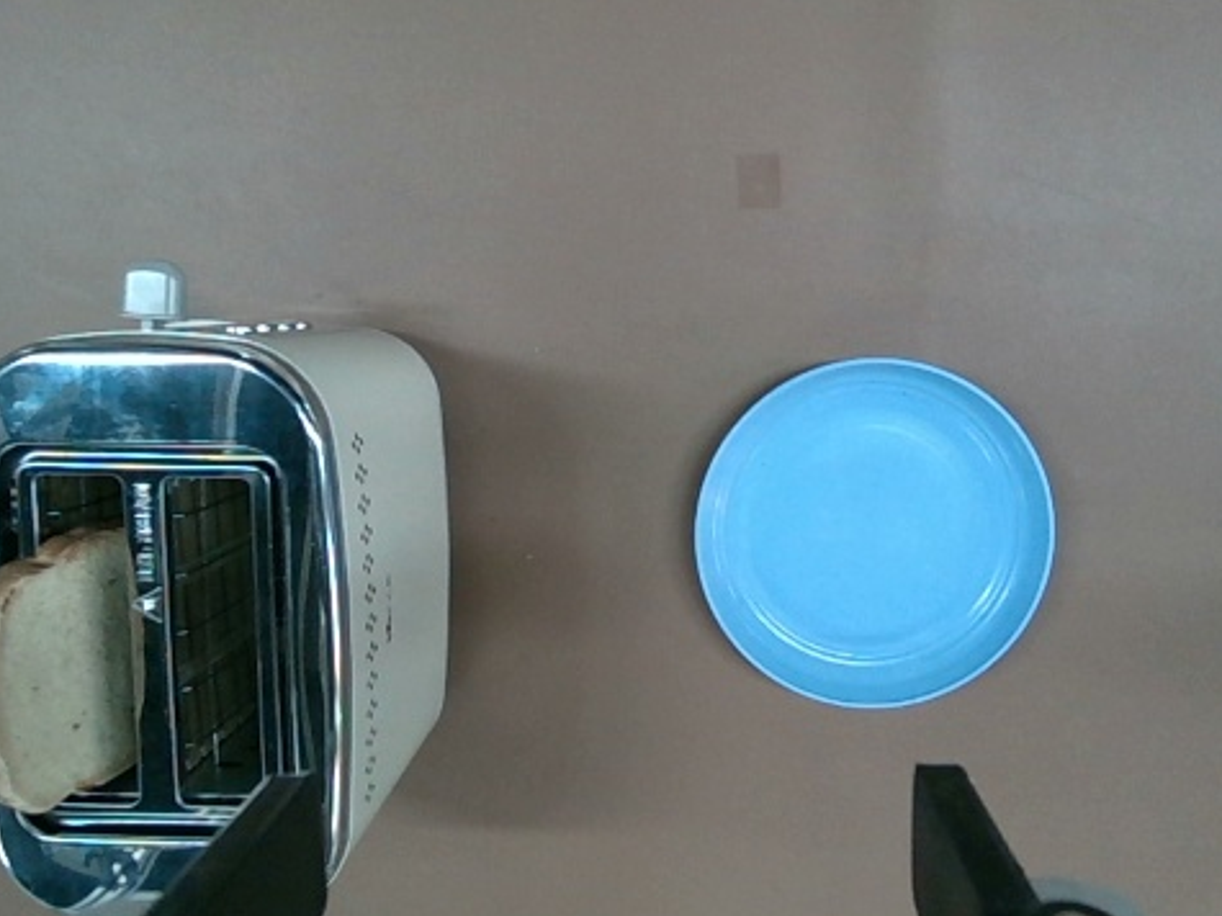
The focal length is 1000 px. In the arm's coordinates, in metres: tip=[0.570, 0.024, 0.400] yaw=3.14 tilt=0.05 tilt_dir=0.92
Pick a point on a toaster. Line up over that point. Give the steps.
Toaster: pixel (263, 456)
Where the gripper would land: (692, 432)
Error right in the image: about -0.163 m
Error up in the image: about 0.020 m (as if seen from straight overhead; perspective puts the point's pixel below the landing spot)
Image right, in the arm's axes = (cos(yaw), sin(yaw)) = (cos(3.14), sin(3.14)) = (-1.000, 0.002)
Image up, in the arm's axes = (-sin(yaw), cos(yaw)) = (-0.002, -1.000)
Move = error right * image right + error up * image up = -0.163 * (-1.000, 0.002) + 0.020 * (-0.002, -1.000) = (0.163, -0.020) m
New position = tip + move = (0.570, 0.024) + (0.163, -0.020) = (0.733, 0.004) m
Distance to move = sqrt(0.163^2 + (-0.020)^2) = 0.164 m
Already lined up (within 0.02 m)? 0.164 >= 0.02, so no
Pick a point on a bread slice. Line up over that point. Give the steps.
Bread slice: pixel (47, 641)
Where the gripper would land: (692, 432)
Error right in the image: about -0.244 m
Error up in the image: about -0.047 m
Image right, in the arm's axes = (cos(yaw), sin(yaw)) = (cos(3.14), sin(3.14)) = (-1.000, 0.002)
Image up, in the arm's axes = (-sin(yaw), cos(yaw)) = (-0.002, -1.000)
Move = error right * image right + error up * image up = -0.244 * (-1.000, 0.002) + (-0.047) * (-0.002, -1.000) = (0.244, 0.047) m
New position = tip + move = (0.570, 0.024) + (0.244, 0.047) = (0.814, 0.071) m
Distance to move = sqrt(0.244^2 + 0.047^2) = 0.248 m
Already lined up (within 0.02 m)? 0.248 >= 0.02, so no
